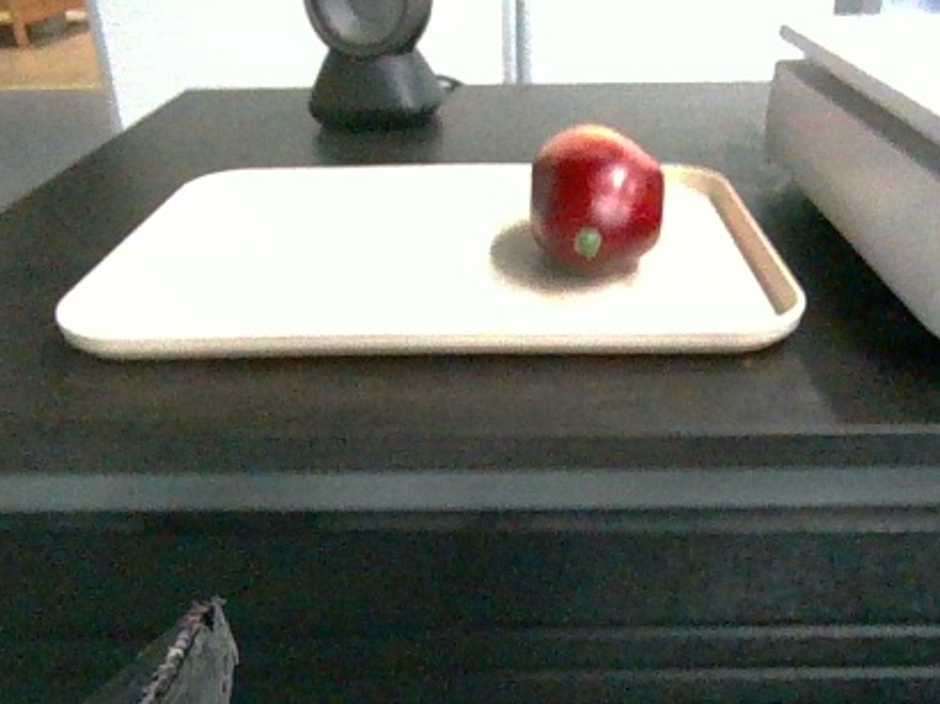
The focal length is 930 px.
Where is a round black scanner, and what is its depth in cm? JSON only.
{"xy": [372, 58], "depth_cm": 67.8}
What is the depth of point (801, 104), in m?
0.475
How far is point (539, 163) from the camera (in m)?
0.418
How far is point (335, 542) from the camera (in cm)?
33.2
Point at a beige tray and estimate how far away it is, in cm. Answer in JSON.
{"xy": [427, 264], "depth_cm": 44.5}
